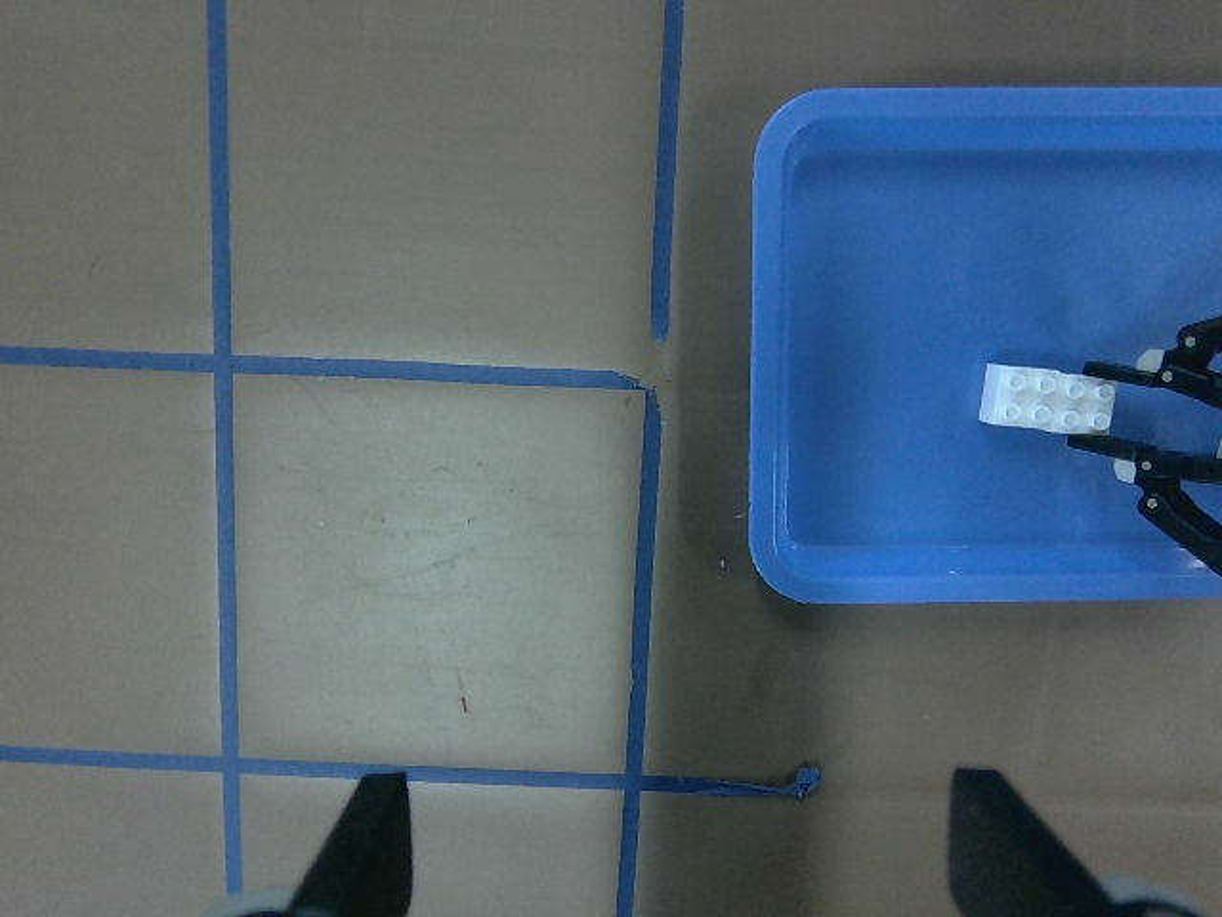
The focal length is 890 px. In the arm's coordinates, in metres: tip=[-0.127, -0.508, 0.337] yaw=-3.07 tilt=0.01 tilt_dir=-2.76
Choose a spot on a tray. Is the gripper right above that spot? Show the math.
Tray: at (948, 230)
Going straight down, the gripper lands at: (638, 495)
Gap right in the picture ≈ 0.171 m
Gap up in the picture ≈ 0.143 m
Picture right, in the arm's axes = (cos(yaw), sin(yaw)) = (cos(-3.07), sin(-3.07)) = (-0.997, -0.072)
Picture up, in the arm's axes = (-sin(yaw), cos(yaw)) = (0.072, -0.997)
Move = gap right × picture right + gap up × picture up = 0.171 × (-0.997, -0.072) + 0.143 × (0.072, -0.997) = (-0.160, -0.155) m
New position = tip + move = (-0.127, -0.508) + (-0.160, -0.155) = (-0.287, -0.663) m
Length of the move = √((-0.160)² + (-0.155)²) = 0.223 m
Lined up (within 0.02 m)? 0.223 ≥ 0.02, so no
